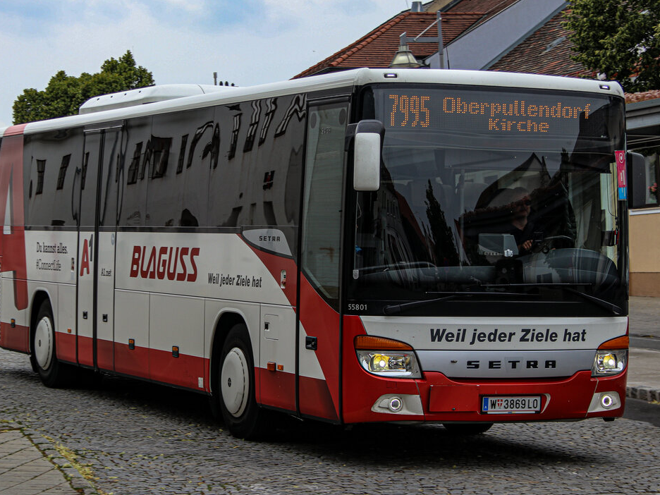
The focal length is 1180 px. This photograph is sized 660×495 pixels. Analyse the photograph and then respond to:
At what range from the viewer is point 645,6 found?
25487 millimetres

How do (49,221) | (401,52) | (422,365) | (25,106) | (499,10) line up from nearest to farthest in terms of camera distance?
1. (422,365)
2. (49,221)
3. (401,52)
4. (499,10)
5. (25,106)

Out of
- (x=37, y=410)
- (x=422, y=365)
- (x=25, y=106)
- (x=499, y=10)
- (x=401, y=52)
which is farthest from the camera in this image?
(x=25, y=106)

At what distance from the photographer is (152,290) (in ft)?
40.1

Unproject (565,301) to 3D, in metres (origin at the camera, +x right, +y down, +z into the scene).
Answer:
(1.79, 0.41, 9.01)

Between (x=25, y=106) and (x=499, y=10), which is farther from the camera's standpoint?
(x=25, y=106)

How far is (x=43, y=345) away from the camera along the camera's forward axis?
14951 millimetres

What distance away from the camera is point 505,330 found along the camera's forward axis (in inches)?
348

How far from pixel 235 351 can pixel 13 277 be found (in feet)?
21.0

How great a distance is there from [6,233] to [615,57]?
1485 centimetres

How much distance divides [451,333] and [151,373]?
4.40 meters

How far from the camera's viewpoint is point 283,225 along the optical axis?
976cm

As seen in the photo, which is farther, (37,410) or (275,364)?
(37,410)

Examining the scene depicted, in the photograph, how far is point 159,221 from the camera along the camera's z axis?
1211cm

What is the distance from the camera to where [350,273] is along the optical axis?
8.72 metres

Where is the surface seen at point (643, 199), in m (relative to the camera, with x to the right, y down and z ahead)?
(2.47, -0.37, 9.31)

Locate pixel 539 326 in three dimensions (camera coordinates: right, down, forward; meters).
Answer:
(1.58, 0.60, 8.93)

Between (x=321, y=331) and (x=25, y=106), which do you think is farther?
(x=25, y=106)

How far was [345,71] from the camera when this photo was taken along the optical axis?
9211mm

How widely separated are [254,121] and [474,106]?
2279 mm

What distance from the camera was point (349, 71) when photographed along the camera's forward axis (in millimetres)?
9094

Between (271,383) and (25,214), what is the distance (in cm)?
704

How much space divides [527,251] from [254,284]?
8.22 ft
